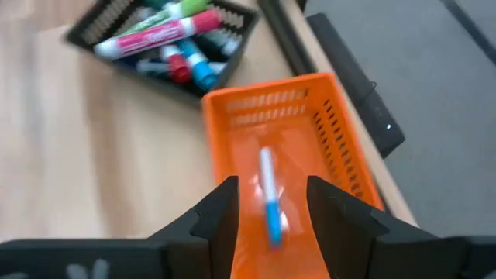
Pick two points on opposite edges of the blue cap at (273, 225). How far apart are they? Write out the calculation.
Actual size: about 3.7 cm
Edges: (270, 201), (277, 246)
Apparent size = sqrt((277 - 270)^2 + (246 - 201)^2) = 46 px
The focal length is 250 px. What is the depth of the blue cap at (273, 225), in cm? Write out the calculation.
Depth = focal length * actual size / apparent size = 250 * 3.7 / 46 = 20.1 cm
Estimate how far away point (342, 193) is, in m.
0.086
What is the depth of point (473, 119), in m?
1.178
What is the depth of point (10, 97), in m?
0.271
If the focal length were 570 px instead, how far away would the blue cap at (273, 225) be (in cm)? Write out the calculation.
Depth = focal length * actual size / apparent size = 570 * 3.7 / 46 = 45.8 cm
